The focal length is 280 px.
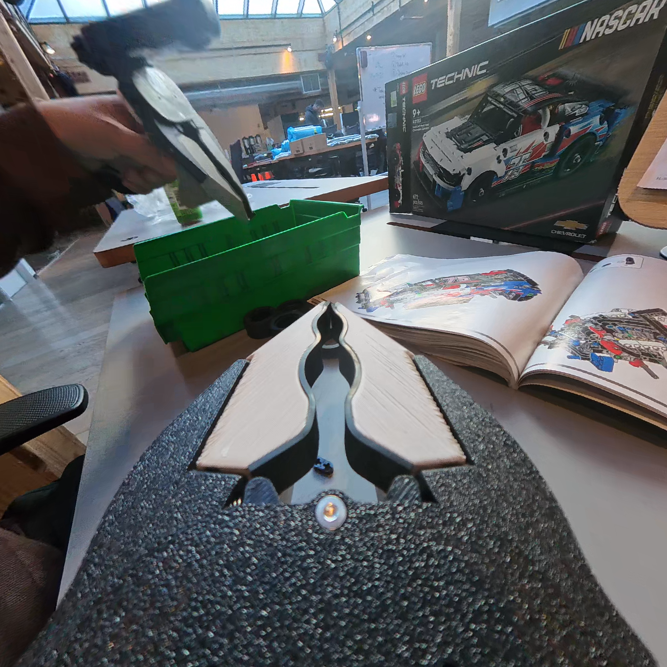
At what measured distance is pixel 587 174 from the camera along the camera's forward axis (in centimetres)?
37.2

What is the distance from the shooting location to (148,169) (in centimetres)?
30.0

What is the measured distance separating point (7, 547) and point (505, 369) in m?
0.400

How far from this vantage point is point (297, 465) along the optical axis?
71mm

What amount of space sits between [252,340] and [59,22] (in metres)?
8.429

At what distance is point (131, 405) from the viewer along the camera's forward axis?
278 mm

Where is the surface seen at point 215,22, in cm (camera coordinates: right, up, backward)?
(-10.0, 26.4, -23.7)

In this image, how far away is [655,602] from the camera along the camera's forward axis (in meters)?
0.118

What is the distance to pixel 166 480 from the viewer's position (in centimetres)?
6.0

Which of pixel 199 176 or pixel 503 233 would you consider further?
pixel 503 233

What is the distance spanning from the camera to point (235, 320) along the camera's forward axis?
1.151 feet

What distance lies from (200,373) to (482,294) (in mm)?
303

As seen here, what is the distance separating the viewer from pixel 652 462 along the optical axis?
0.527 ft

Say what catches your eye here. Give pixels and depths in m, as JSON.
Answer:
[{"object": "chair armrest", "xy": [36, 408], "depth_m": 0.342}, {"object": "bin", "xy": [252, 274], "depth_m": 0.334}, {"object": "open instruction book", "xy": [469, 306], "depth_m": 0.260}]

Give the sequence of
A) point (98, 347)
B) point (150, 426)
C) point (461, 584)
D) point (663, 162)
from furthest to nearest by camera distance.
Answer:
1. point (98, 347)
2. point (663, 162)
3. point (150, 426)
4. point (461, 584)

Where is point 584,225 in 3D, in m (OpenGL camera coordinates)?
(0.355, 0.152, -0.395)

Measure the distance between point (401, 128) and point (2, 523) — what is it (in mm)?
870

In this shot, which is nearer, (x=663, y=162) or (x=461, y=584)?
(x=461, y=584)
